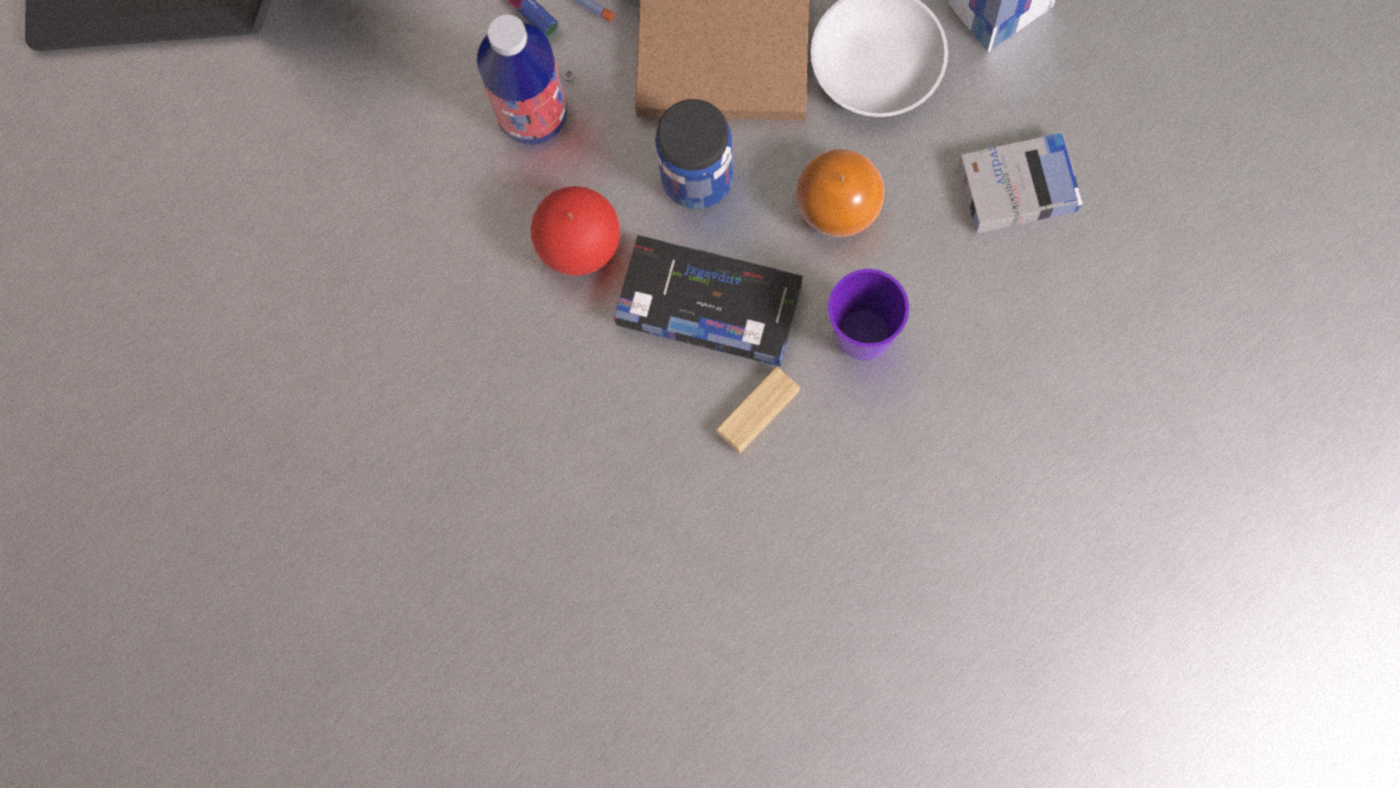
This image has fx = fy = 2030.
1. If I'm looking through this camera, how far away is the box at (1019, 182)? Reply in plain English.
Seen from the camera, the box at (1019, 182) lies at a depth of 1.76 meters.
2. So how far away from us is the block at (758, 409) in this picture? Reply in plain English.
Measured from the camera, the block at (758, 409) is 1.73 meters away.
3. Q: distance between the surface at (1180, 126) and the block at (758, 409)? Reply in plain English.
A straight line from the surface at (1180, 126) to the block at (758, 409) would be 0.45 meters long.
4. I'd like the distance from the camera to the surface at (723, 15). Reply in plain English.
The depth at the surface at (723, 15) is 1.81 meters.
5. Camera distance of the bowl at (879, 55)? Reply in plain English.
The camera's distance to the bowl at (879, 55) comes out to 1.81 meters.
